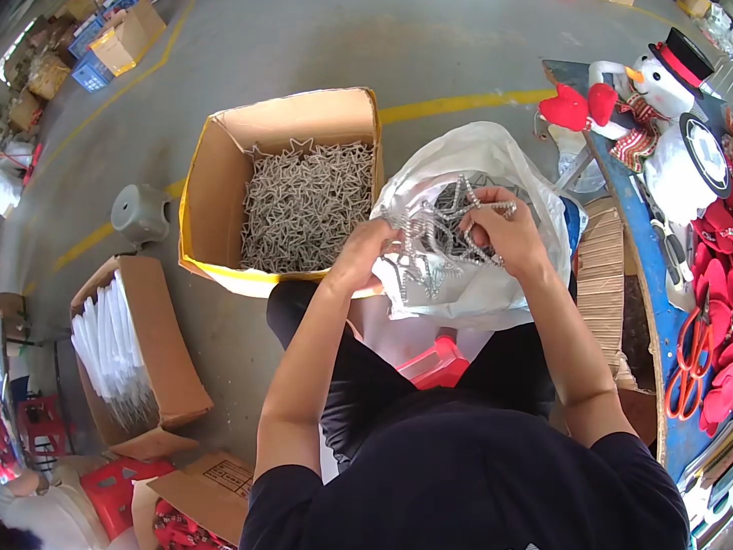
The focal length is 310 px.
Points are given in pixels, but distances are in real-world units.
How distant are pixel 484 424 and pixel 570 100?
49.9 cm

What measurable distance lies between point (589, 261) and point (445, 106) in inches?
32.28

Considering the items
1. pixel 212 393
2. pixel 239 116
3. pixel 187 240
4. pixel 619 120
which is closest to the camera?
pixel 619 120

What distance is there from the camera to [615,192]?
1.231 feet

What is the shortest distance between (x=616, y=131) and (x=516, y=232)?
1.125 ft

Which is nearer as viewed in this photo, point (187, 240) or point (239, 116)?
point (187, 240)

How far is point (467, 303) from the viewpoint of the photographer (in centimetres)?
53.5

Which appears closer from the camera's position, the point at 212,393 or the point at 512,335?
the point at 512,335

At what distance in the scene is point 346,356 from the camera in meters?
0.557

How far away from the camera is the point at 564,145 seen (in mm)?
996

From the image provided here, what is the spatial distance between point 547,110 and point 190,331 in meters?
1.348

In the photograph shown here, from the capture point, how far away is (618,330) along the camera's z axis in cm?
54.8

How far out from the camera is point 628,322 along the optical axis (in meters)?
0.761

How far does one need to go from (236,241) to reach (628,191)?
1.085m

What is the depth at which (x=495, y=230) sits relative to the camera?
33.4 cm

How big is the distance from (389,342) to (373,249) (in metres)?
0.728

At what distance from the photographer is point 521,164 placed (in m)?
0.429

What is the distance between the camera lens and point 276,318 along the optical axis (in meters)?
0.632

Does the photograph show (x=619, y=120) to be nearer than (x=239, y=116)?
Yes

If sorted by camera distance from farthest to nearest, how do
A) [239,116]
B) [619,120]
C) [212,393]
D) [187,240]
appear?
1. [212,393]
2. [239,116]
3. [187,240]
4. [619,120]

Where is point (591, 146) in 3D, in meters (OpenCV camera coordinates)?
(0.387, -0.225, 0.399)

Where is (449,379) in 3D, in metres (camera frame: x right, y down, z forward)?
(0.167, 0.213, 0.591)

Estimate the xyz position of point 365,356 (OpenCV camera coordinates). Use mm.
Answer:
(-3, 149, 557)
